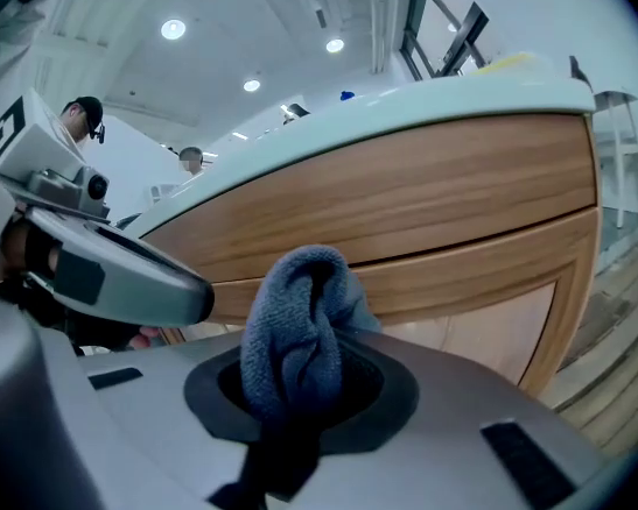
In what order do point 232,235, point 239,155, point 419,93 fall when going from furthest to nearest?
point 232,235 > point 239,155 > point 419,93

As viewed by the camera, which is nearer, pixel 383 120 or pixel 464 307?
pixel 383 120

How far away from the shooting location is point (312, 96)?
4583 millimetres

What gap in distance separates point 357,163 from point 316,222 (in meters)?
0.043

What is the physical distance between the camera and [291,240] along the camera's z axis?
0.117 meters

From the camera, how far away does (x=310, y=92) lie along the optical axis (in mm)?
4514

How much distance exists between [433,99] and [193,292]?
0.528ft

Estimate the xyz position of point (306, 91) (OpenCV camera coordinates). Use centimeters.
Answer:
(-35.4, -549.7, 450.0)

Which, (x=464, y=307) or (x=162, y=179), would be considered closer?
(x=464, y=307)

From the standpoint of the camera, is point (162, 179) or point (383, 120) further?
point (162, 179)

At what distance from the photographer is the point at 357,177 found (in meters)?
0.094

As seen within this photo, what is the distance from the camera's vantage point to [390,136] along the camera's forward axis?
0.269ft

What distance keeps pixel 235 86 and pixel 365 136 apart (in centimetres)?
694.7

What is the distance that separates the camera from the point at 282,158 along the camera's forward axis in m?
0.098

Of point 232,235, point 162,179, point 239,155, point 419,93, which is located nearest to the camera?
point 419,93

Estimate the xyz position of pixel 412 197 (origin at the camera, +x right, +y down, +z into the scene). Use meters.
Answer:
(0.053, -0.032, 0.091)

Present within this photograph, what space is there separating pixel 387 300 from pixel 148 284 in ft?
0.441

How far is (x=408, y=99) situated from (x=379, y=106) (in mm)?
17

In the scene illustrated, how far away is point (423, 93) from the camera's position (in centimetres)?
6.6

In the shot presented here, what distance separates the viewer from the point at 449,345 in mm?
120

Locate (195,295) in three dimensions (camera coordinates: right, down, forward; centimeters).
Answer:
(-5.9, 2.1, 7.4)

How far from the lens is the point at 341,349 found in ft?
0.268

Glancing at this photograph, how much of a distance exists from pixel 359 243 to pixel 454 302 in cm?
7.8
